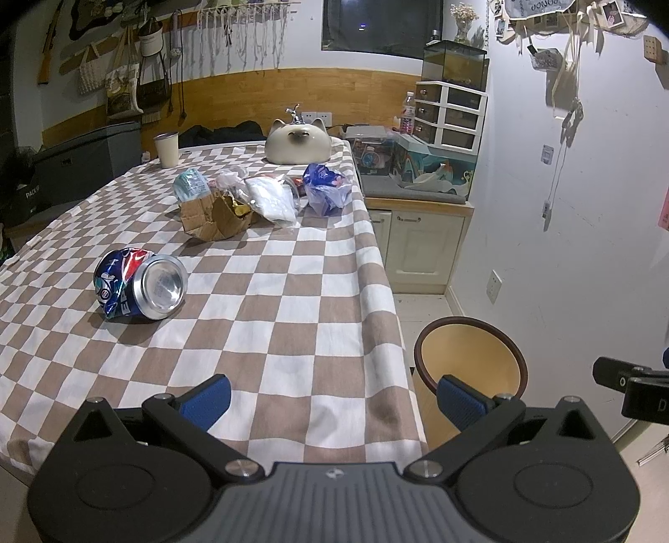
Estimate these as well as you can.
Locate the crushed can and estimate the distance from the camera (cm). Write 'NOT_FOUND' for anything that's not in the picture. x=140, y=284, 24.4 centimeters
